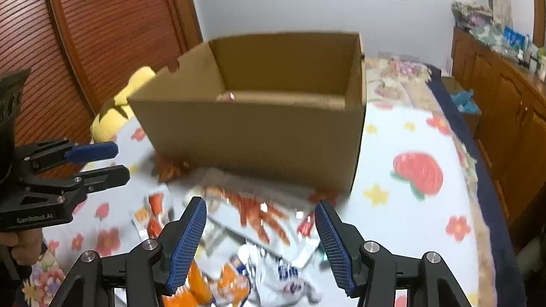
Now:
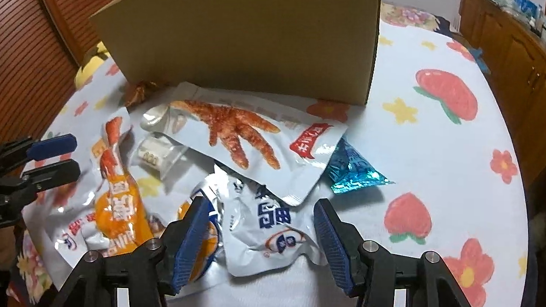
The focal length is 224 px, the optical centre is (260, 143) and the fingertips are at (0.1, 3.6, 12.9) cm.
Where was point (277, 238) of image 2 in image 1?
[290, 285]
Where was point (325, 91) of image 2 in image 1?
[320, 182]
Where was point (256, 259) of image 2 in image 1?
[277, 298]
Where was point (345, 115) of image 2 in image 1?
[335, 201]
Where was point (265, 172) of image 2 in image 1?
[281, 248]
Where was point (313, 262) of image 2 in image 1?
[313, 300]
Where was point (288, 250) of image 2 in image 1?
[296, 292]
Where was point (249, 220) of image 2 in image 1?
[272, 275]
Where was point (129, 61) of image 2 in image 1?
[163, 142]
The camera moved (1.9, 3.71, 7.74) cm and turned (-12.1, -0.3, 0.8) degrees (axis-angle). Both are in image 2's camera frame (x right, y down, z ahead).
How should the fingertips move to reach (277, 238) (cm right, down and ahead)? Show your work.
In image 1: (290, 285)
Lens distortion: too large to triangulate
Depth ~ 11.0 cm
Right of the camera ~ 0.9 cm
Down from the camera ~ 5.0 cm
Offset = (right, down, depth) - fingertips = (0.9, 5.0, 11.0) - (0.1, 3.6, 12.9) = (0.8, 1.4, -1.9) cm
Between the fingers? yes
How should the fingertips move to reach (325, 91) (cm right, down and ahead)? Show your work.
In image 1: (320, 182)
Lens distortion: too large to triangulate
Depth ~ 17.6 cm
Right of the camera ~ 5.3 cm
Down from the camera ~ -4.3 cm
Offset = (right, down, depth) - fingertips = (5.3, -4.3, 17.6) - (0.1, 3.6, 12.9) = (5.2, -7.9, 4.7) cm
Between the fingers? no
